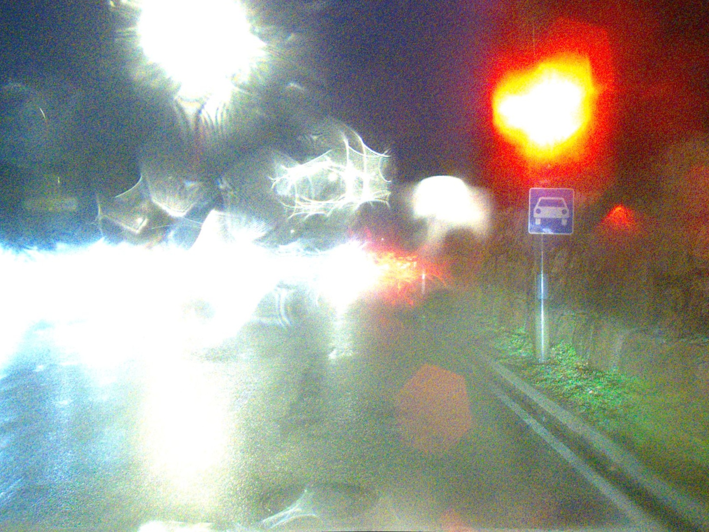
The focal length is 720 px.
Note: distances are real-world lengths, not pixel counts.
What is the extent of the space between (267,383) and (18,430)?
3.09 meters

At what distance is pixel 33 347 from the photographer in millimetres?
18655

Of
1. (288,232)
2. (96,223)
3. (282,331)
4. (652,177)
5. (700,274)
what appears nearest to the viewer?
(700,274)

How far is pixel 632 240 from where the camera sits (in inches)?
373

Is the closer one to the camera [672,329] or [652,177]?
[672,329]

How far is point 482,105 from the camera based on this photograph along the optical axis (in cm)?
969

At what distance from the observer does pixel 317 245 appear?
70.6m

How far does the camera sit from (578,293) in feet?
31.6

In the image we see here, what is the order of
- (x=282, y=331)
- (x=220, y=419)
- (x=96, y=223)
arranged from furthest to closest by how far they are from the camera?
(x=96, y=223) → (x=282, y=331) → (x=220, y=419)

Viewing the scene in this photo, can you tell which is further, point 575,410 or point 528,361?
point 528,361

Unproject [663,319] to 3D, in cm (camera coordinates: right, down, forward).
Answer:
(317, 52, 728)

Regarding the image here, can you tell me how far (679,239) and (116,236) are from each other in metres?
15.7

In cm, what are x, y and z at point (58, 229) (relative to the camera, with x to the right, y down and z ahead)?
(-774, -90, 1893)

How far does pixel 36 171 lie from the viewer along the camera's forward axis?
1873 cm

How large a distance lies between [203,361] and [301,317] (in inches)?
336

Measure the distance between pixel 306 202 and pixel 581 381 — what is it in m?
63.2

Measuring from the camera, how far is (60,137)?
61.5 ft

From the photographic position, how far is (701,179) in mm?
6529

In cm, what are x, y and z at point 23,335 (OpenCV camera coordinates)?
(-847, 169, 1855)

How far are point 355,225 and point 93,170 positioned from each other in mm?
52144

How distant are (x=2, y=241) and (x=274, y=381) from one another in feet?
40.5

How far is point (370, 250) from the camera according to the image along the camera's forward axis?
70755 mm

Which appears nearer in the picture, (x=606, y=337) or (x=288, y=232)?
(x=606, y=337)
